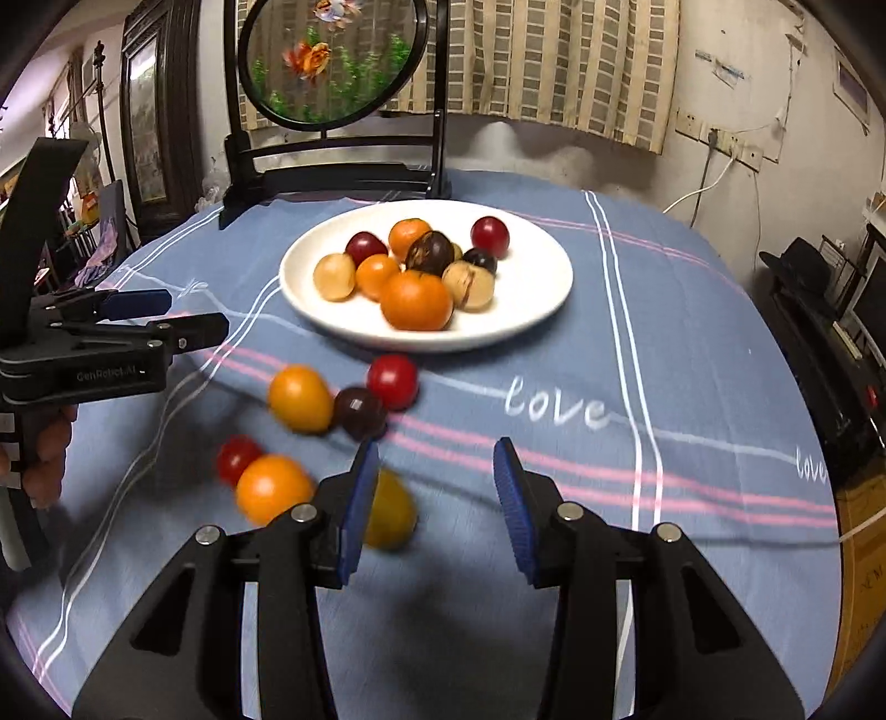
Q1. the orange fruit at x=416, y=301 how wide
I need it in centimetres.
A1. About 4.4 cm

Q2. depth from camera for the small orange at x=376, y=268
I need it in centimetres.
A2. About 25.2 cm

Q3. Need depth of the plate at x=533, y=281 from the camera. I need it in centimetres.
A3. About 28.8 cm

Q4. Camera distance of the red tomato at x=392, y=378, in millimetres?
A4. About 193 mm

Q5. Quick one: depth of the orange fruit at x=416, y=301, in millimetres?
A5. About 193 mm

